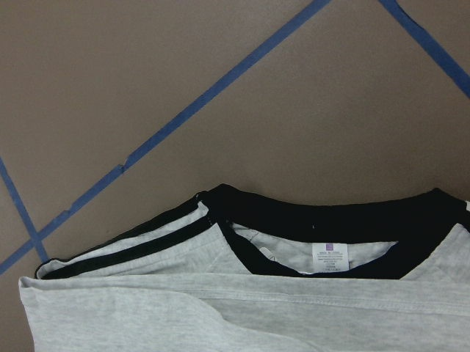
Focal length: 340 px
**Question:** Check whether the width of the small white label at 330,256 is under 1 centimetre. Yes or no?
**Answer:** No.

